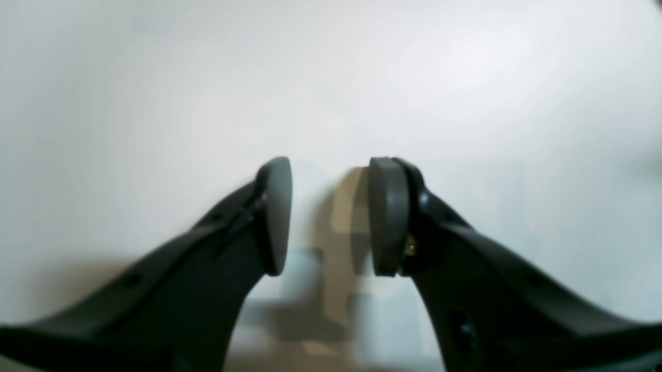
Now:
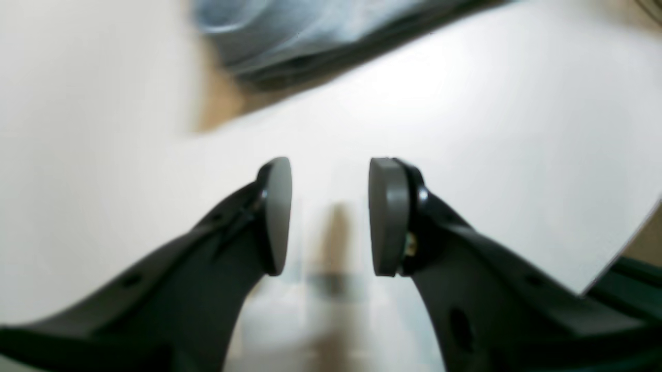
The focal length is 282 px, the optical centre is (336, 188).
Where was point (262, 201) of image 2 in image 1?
on the gripper
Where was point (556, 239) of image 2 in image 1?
out of view
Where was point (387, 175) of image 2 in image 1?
on the gripper
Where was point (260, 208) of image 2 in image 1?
on the gripper
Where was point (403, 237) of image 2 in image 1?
on the gripper
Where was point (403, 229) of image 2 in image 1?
on the gripper
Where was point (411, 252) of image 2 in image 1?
on the gripper
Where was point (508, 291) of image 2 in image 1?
on the gripper
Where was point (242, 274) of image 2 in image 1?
on the gripper
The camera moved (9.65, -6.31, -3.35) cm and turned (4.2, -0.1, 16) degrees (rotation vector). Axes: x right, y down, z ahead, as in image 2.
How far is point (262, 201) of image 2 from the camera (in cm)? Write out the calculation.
In image 1: it moves with the camera, so can't triangulate
Depth by eye ~ 8.8 cm
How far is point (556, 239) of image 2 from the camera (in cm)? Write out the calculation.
In image 1: out of view, so can't triangulate
Depth by eye ~ 15.9 cm
